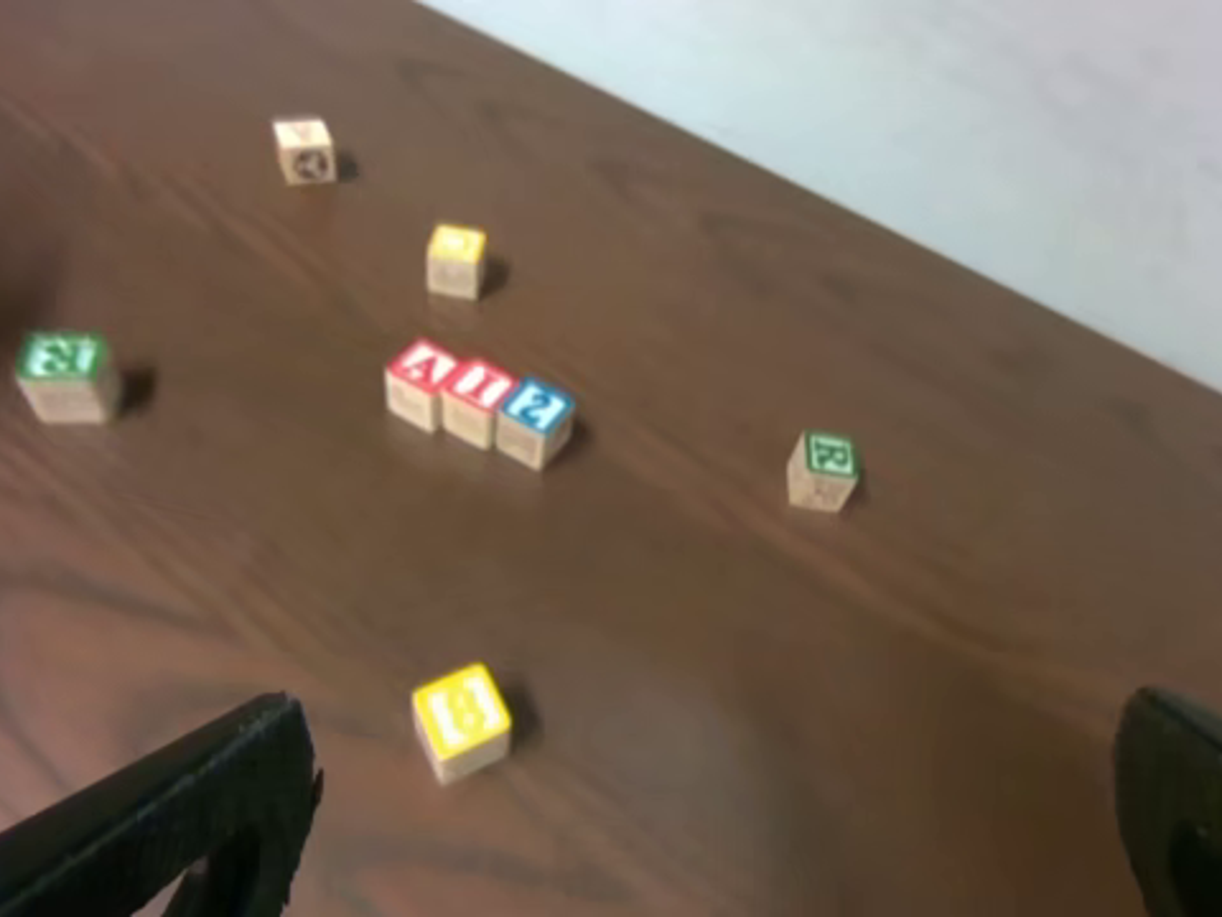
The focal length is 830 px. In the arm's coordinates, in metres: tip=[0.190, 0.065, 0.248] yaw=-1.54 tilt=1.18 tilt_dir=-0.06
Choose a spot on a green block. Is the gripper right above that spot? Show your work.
Green block: at (64, 355)
Where the gripper would land: below the image
Offset right in the image ≈ -0.260 m
Offset up in the image ≈ 0.253 m
Image right, in the arm's axes = (cos(yaw), sin(yaw)) = (cos(-1.54), sin(-1.54)) = (0.031, -1.000)
Image up, in the arm's axes = (-sin(yaw), cos(yaw)) = (1.000, 0.031)
Move = offset right × image right + offset up × image up = -0.260 × (0.031, -1.000) + 0.253 × (1.000, 0.031) = (0.245, 0.268) m
Target = tip + move = (0.190, 0.065) + (0.245, 0.268) = (0.435, 0.333) m
Length of the move = √(0.245² + 0.268²) = 0.363 m
Lined up (within 0.02 m)? 0.363 ≥ 0.02, so no
